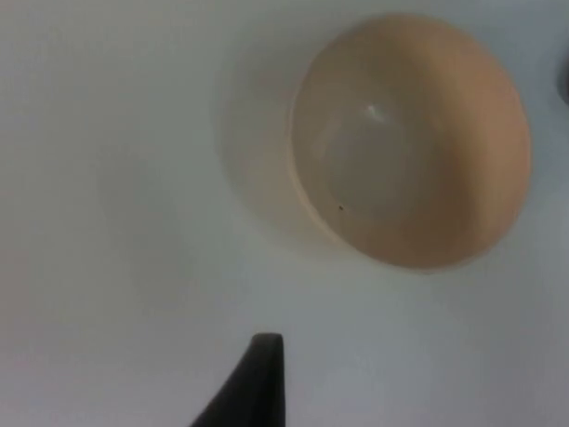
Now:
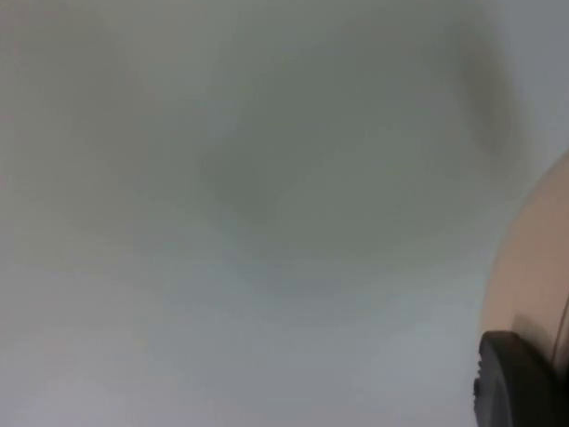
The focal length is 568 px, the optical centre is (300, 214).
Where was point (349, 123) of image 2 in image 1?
[307, 126]
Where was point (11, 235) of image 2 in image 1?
[41, 198]
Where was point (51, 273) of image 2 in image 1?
[71, 230]
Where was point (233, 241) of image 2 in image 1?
[221, 210]
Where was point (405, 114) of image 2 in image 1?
[347, 122]
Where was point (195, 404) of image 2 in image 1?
[186, 347]
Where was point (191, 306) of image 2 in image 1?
[185, 262]
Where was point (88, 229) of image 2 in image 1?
[105, 195]
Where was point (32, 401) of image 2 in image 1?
[42, 343]
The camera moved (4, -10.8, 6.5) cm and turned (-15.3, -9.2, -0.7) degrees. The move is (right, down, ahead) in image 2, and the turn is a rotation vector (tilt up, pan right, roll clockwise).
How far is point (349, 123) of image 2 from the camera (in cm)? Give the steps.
Match in image 1: (307, 126)
Lens distortion: small
Corrected for the turn = (307, 126) rotated by (15.3, 9.2, 0.7) degrees = (406, -43)
Shift in y = -43 − 123 = -166 px
Pixels from centre = -43 − 214 = -257 px
Depth = (focal length × move down − pixels from centre × move ahead) / shift = (568 × (-10.8) − (-257) × 6.5) / (-166) = (-6134.4 − (-1670.5)) / (-166) = -4463.9 / (-166) = 26.9 cm
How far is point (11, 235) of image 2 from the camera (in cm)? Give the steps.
Match in image 1: (41, 198)
Lens distortion: small
Corrected for the turn = (41, 198) rotated by (15.3, 9.2, 0.7) degrees = (137, 44)
Shift in y = 44 − 235 = -191 px
Pixels from centre = 44 − 214 = -170 px
Depth = (focal length × move down − pixels from centre × move ahead) / shift = (568 × (-10.8) − (-170) × 6.5) / (-191) = (-6134.4 − (-1105)) / (-191) = -5029.4 / (-191) = 26.3 cm
